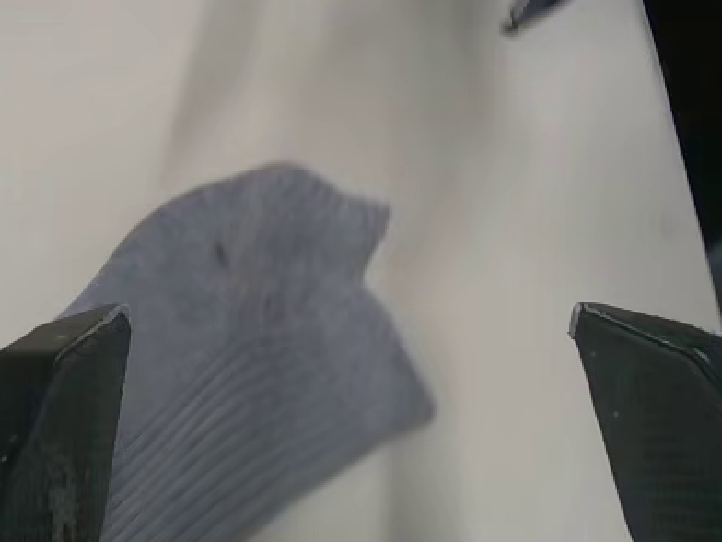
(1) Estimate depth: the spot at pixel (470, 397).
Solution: about 0.188 metres
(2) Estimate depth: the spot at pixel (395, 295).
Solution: about 0.202 metres
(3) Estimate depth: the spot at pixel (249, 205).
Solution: about 0.210 metres
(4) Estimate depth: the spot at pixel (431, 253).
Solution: about 0.216 metres
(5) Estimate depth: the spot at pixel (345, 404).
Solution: about 0.177 metres
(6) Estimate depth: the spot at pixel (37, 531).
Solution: about 0.064 metres
